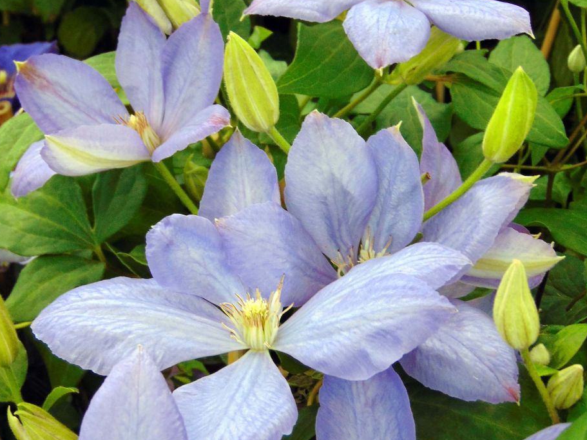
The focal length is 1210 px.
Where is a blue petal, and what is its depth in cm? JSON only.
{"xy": [466, 359], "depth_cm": 45.9}
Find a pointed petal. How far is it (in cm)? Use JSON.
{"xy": [130, 325], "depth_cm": 46.1}
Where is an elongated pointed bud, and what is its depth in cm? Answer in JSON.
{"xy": [249, 85], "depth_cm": 50.5}
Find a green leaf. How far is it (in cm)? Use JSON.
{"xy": [37, 218], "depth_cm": 63.3}
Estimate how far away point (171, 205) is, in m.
0.644
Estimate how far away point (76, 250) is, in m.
0.642
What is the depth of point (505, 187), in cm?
46.8
